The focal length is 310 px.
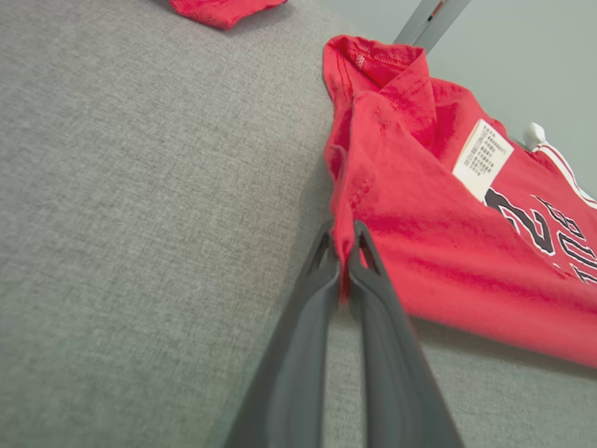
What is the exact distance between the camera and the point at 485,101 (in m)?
0.645

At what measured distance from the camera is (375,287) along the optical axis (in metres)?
0.075

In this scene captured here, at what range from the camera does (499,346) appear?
15.3cm

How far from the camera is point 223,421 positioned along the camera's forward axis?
0.101m

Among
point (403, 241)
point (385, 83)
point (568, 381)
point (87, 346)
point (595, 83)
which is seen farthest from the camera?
point (595, 83)

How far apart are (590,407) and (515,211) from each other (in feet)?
0.452

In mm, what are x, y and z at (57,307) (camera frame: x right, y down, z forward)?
(-73, 25, 99)

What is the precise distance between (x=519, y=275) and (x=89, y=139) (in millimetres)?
207

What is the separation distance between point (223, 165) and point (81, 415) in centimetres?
9.9

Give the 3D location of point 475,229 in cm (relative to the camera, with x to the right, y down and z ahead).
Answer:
(8.8, 0.3, 14.3)

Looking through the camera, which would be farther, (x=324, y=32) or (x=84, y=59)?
(x=324, y=32)

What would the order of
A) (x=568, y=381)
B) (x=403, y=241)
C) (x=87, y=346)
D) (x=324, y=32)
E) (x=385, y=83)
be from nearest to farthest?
(x=87, y=346)
(x=403, y=241)
(x=568, y=381)
(x=385, y=83)
(x=324, y=32)

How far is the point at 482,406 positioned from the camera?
0.441 ft

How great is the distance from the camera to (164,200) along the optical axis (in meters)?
0.124

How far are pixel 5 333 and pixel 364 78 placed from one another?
0.241 m

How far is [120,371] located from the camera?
0.098 metres

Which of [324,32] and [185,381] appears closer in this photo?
[185,381]

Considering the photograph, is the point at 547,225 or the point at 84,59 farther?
the point at 547,225

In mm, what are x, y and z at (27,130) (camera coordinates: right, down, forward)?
(-100, -34, 118)

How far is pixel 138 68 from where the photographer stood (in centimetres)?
15.1

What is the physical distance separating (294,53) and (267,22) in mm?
34

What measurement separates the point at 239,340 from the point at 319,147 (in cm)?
10.8

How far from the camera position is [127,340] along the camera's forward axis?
10.2 centimetres
